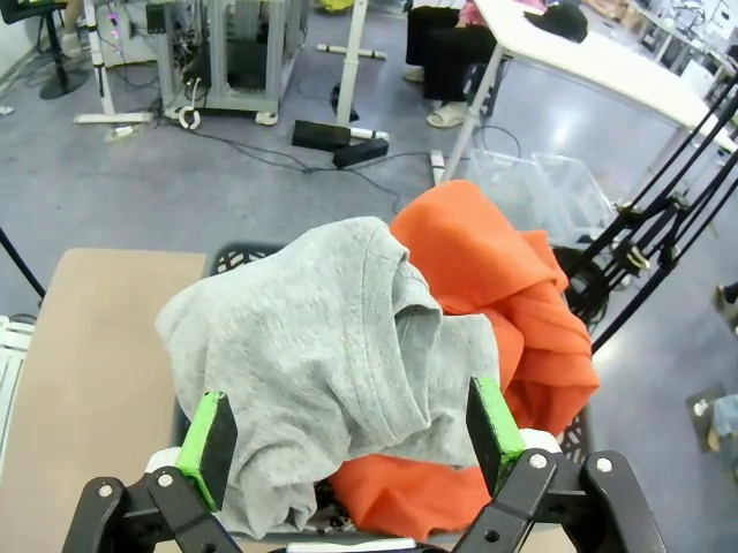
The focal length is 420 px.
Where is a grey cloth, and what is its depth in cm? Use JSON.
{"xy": [326, 340], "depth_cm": 19.2}
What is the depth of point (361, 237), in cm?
21.5
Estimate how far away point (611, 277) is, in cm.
100.4
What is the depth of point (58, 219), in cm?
145.7
